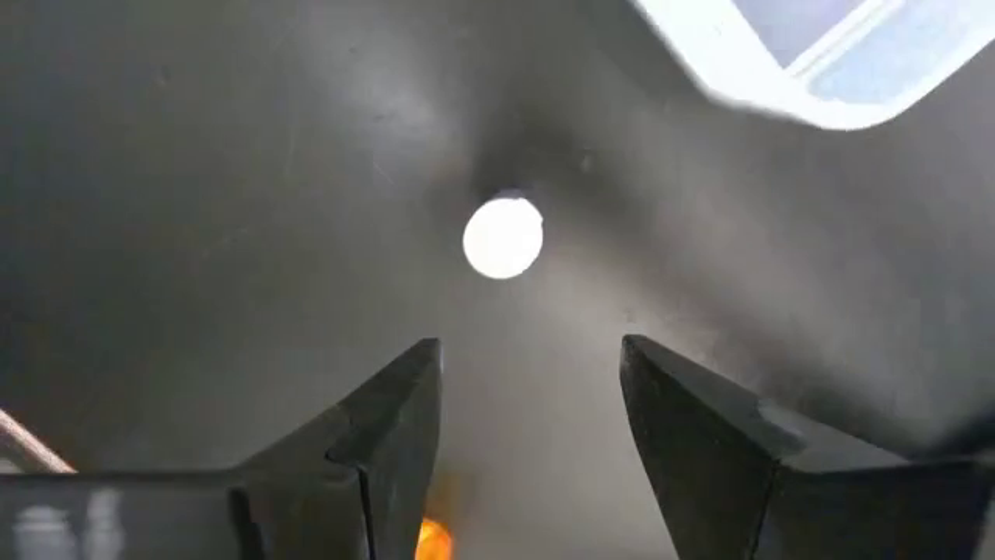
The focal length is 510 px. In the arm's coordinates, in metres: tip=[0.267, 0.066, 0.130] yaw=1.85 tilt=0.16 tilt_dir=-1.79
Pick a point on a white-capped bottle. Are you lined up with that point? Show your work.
White-capped bottle: pixel (504, 235)
Where the gripper would land: (559, 233)
Error right in the picture ~ -0.019 m
Error up in the picture ~ 0.011 m
Picture right, in the arm's axes = (cos(yaw), sin(yaw)) = (cos(1.85), sin(1.85)) = (-0.276, 0.961)
Picture up, in the arm's axes = (-sin(yaw), cos(yaw)) = (-0.961, -0.276)
Move = error right * picture right + error up * picture up = -0.019 * (-0.276, 0.961) + 0.011 * (-0.961, -0.276) = (-0.005, -0.021) m
New position = tip + move = (0.267, 0.066) + (-0.005, -0.021) = (0.262, 0.045) m
Length of the move = sqrt((-0.005)**2 + (-0.021)**2) = 0.022 m
Lined up (within 0.02 m)? 0.022 >= 0.02, so no
